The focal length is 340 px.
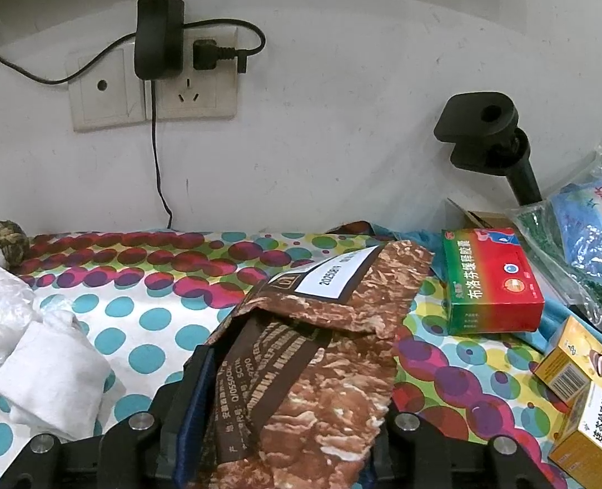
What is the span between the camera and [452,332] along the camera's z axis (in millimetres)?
226

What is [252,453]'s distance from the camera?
2.67 inches

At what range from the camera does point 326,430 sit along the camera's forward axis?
0.217 feet

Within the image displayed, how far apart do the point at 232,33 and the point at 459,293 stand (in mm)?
277

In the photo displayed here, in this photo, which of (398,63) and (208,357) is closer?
(208,357)

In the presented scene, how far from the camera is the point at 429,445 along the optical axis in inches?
2.54

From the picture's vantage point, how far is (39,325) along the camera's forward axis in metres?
0.142

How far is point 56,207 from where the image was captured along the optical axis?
319mm

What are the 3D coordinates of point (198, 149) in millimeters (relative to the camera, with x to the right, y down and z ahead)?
(-96, -92, 306)

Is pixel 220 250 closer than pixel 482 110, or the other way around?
pixel 482 110

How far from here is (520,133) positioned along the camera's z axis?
0.248 metres

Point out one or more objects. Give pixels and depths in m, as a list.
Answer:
- dotted tabletop (140, 315): 0.227 m
- brown snack packet (313, 365): 0.081 m

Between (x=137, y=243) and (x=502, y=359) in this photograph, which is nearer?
(x=502, y=359)

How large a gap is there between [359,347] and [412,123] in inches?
11.00

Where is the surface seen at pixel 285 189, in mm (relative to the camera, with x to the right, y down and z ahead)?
(-14, -54, 332)

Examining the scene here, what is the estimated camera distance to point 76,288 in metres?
0.247

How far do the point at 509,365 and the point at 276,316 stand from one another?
0.196 meters

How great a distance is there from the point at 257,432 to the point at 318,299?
0.140ft
